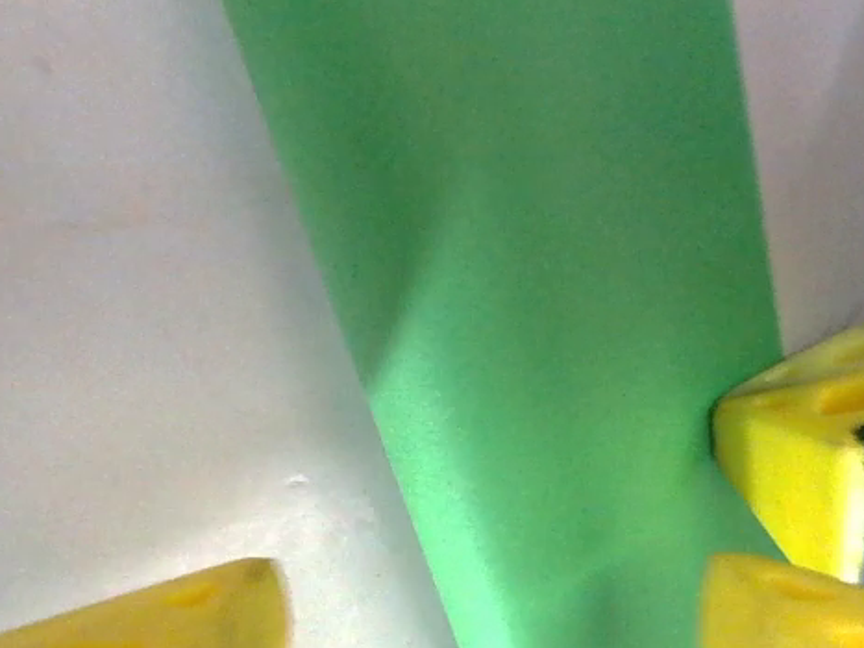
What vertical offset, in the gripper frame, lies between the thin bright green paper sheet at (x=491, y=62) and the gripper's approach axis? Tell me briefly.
That's 5.9 cm up, gripper frame.

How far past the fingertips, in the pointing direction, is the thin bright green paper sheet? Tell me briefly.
It's 4.8 cm.

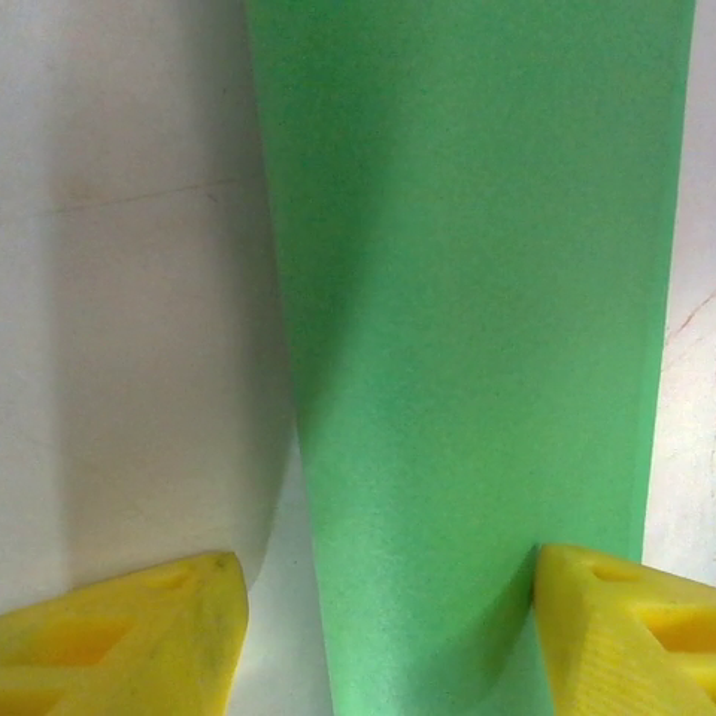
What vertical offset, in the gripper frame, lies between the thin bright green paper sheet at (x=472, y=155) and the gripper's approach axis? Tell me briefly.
That's 6.2 cm up, gripper frame.

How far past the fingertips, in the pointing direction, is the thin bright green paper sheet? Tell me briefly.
It's 1.4 cm.

